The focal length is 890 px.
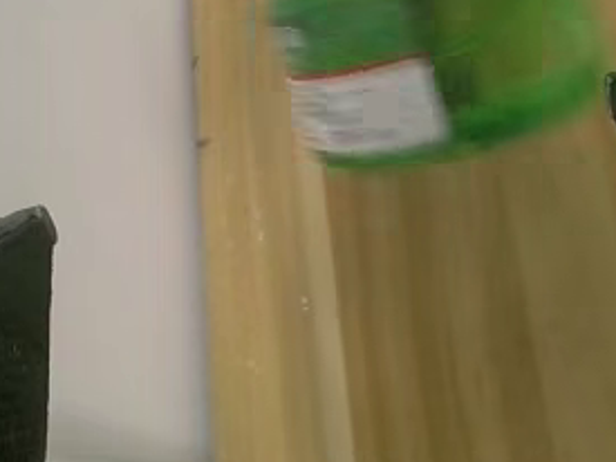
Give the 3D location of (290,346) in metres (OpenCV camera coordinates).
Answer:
(-0.006, 0.037, 0.298)

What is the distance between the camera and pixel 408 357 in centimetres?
27.5

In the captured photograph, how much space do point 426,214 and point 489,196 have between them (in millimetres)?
21

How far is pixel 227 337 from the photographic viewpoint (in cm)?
31.1

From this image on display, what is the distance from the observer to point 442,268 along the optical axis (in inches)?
10.86

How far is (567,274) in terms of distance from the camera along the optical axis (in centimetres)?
25.6

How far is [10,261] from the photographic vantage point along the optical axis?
94 mm

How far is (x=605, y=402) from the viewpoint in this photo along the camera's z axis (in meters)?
0.244

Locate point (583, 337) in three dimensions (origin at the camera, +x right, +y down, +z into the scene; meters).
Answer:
(0.075, 0.028, 0.250)

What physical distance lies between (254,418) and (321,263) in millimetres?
55

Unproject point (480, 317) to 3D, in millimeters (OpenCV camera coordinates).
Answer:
(50, 24, 266)

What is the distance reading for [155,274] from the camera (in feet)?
1.101

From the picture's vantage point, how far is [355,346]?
0.286 metres

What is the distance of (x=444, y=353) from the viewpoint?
0.882 feet
